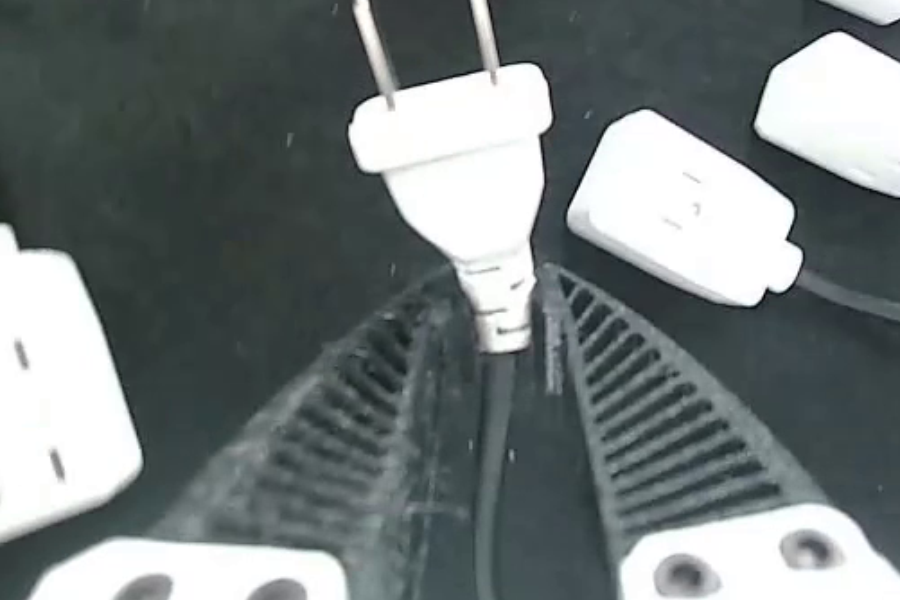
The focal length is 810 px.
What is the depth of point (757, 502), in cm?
8.3
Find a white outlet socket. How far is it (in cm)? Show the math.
Location: (685, 209)
Endpoints: (591, 160), (798, 272)
Span in the image = sqrt((798 - 591)^2 + (272 - 160)^2) = 235 px
True span: about 5.7 cm
Distance = focal length * true span / span in the image = 810 * 5.7 / 235 = 19.6 cm
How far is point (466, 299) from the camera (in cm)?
11.7
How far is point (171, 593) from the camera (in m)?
0.071
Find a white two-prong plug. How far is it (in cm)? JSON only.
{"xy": [450, 133], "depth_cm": 9.8}
